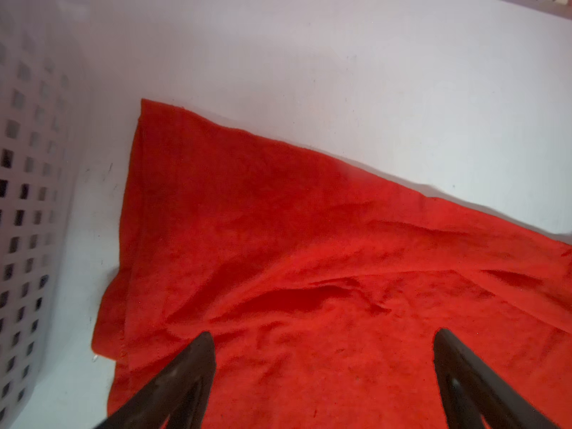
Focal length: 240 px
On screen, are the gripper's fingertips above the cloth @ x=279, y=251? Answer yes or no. no
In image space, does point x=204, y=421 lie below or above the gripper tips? below
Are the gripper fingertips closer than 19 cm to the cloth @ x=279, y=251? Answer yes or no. yes
